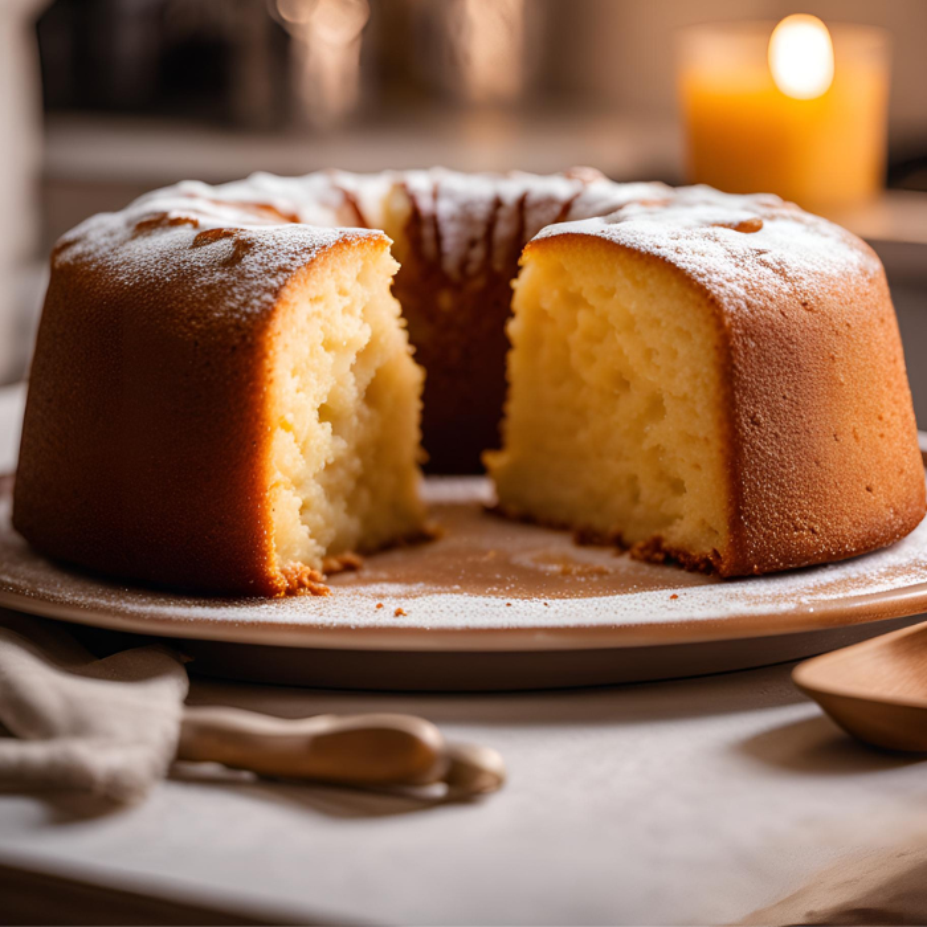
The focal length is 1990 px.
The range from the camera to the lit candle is 760 mm.
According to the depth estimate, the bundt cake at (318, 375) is 505 mm from the camera.
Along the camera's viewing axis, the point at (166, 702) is 418 mm out.
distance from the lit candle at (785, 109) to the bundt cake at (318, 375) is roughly 321 mm
